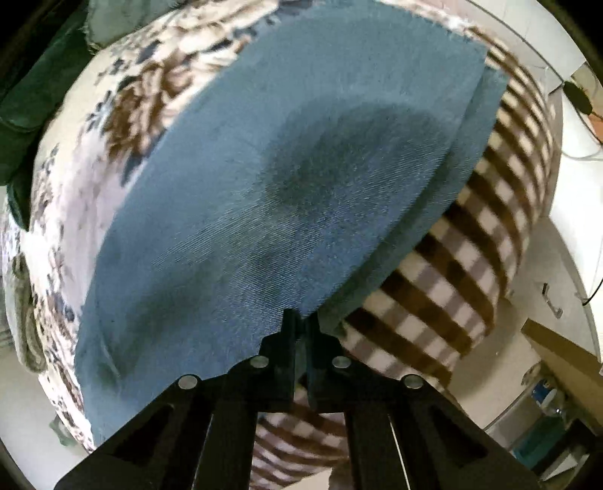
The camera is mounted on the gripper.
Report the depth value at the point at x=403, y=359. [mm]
115 mm
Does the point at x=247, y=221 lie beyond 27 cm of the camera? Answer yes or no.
No
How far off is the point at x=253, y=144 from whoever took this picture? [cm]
11.2 cm
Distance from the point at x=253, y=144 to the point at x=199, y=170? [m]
0.036 m
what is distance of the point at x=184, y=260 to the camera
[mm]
127 mm
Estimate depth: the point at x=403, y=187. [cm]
10.1 cm
